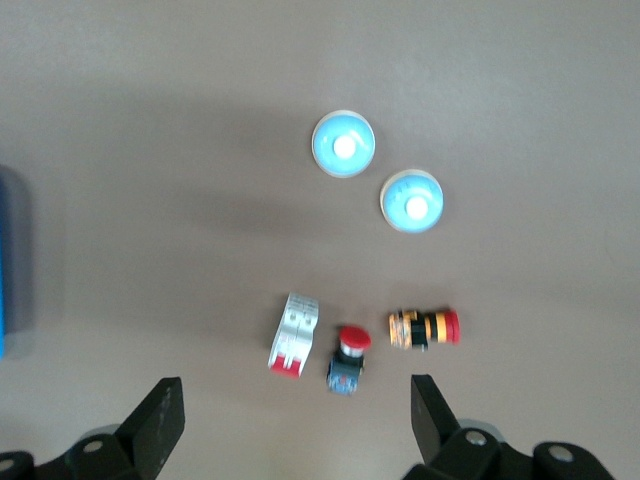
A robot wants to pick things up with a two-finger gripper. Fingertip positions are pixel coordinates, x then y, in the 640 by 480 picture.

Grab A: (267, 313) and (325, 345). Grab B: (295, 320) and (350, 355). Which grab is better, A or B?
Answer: A

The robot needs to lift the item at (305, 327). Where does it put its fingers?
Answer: [[268, 327], [320, 342]]

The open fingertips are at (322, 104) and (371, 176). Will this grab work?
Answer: Yes

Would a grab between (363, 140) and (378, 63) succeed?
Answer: No

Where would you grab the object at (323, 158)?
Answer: [[304, 140], [384, 149]]

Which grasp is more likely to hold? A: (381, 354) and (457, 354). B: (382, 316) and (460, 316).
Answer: B

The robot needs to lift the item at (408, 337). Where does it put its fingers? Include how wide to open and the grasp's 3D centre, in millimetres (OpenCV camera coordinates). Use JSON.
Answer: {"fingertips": [[415, 296], [416, 352]], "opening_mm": 75, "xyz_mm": [108, 97, 449]}

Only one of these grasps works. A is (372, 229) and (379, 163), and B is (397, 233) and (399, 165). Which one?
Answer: B

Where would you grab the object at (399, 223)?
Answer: [[377, 222], [444, 176]]

